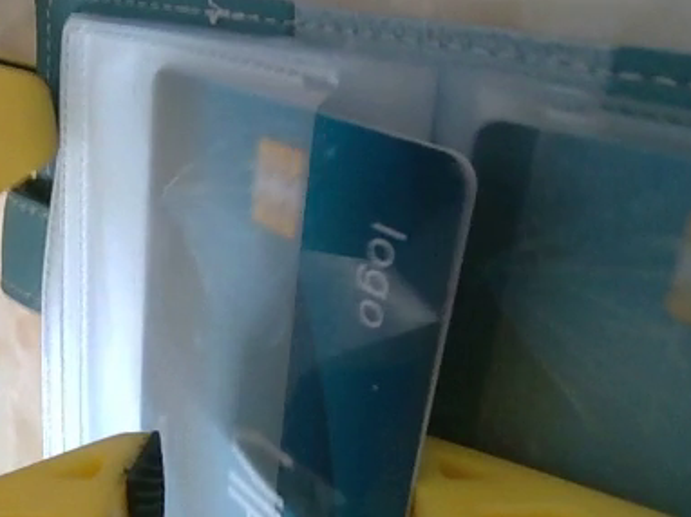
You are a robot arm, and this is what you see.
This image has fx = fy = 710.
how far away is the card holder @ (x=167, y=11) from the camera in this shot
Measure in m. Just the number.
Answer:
0.106
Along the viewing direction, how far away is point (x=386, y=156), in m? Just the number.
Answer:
0.076
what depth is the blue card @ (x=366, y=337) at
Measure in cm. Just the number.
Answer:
8.1
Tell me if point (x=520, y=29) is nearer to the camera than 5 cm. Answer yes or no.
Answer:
No.
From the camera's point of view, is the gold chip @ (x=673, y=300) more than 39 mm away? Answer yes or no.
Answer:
Yes.
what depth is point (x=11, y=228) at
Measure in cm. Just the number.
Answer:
14.1
